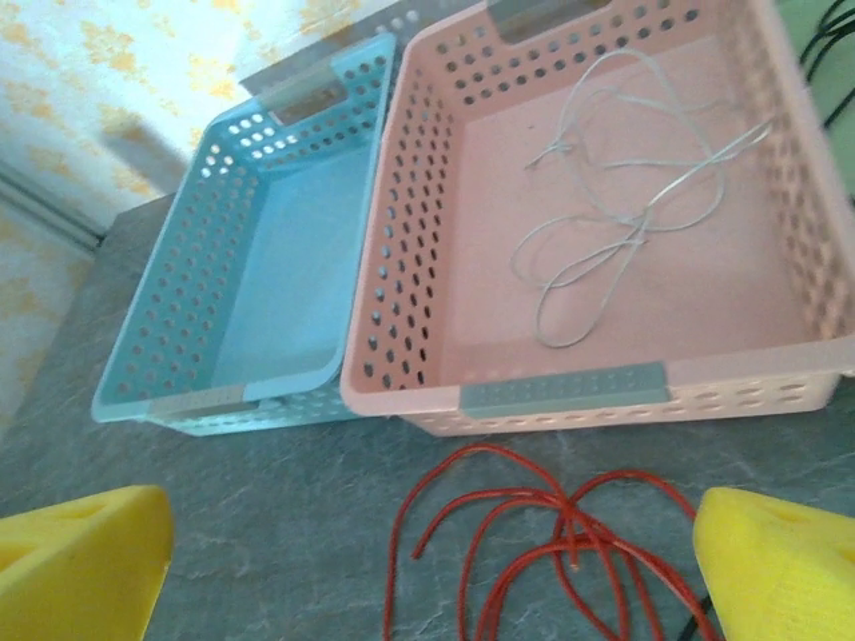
Is the blue basket at pixel x=230, y=346 at a distance of less than 600 mm from the tips of the gripper fingers? -> Yes
Is the pink plastic basket at pixel x=728, y=321 at a distance of less than 400 mm from the tips of the gripper fingers? -> Yes
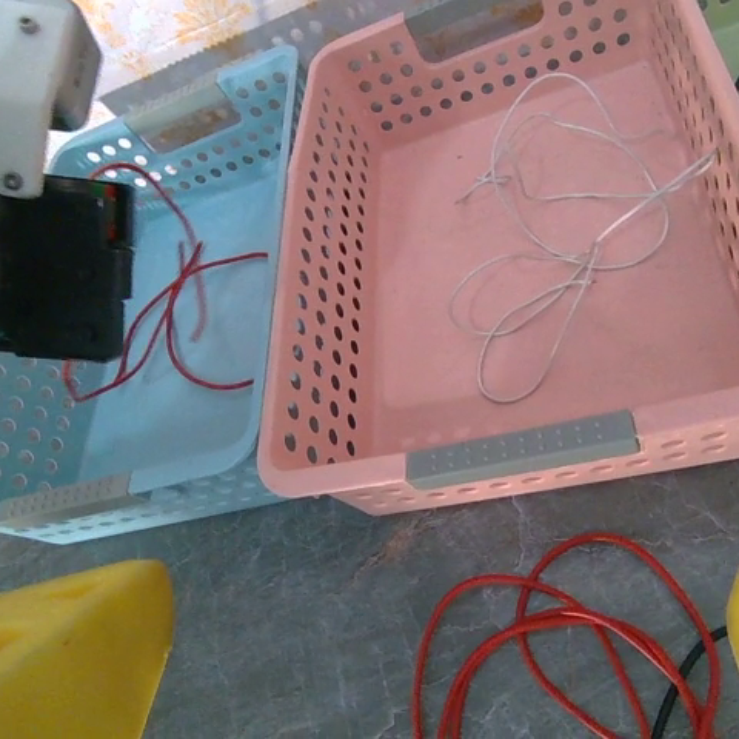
Is the blue basket at pixel x=51, y=468 at a distance of less than 200 mm from the tips of the gripper fingers? -> No
Is the pink plastic basket at pixel x=698, y=350 at a distance of less than 130 mm from the tips of the gripper fingers? -> No
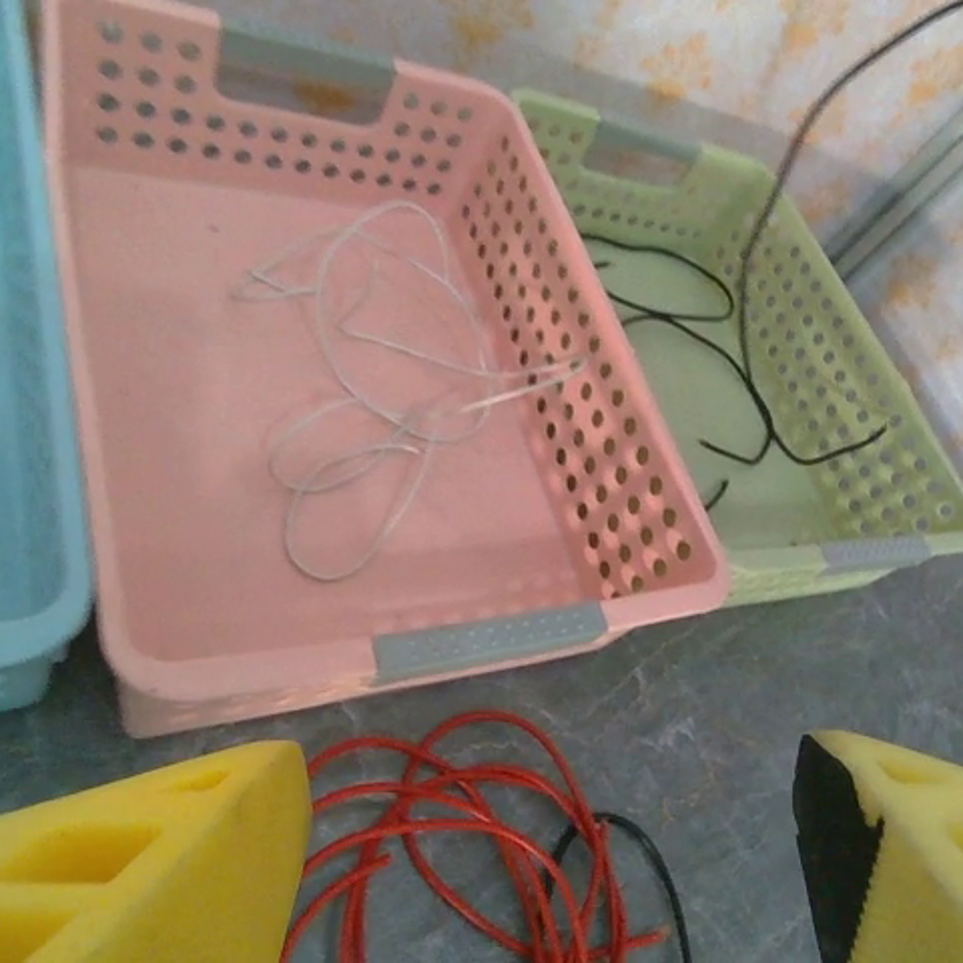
Is the pink basket at pixel x=556, y=532 at a distance of less than 600 mm from the tips of the gripper fingers? -> Yes
Is the green basket at pixel x=775, y=506 at a distance of less than 230 mm from the tips of the gripper fingers? -> No
